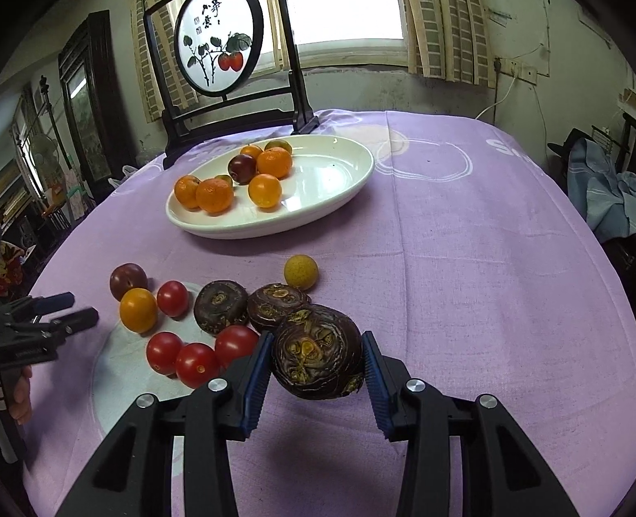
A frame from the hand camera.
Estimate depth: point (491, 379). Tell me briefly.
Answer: I'd say 0.110m.
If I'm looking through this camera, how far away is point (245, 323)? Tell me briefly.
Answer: That's 0.165m.
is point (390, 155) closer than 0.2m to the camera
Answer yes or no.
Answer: No
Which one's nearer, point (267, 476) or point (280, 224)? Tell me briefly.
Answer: That's point (267, 476).
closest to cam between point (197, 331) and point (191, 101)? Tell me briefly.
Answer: Point (197, 331), it seems.
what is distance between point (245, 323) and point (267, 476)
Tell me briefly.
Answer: Best guess: 0.102m.
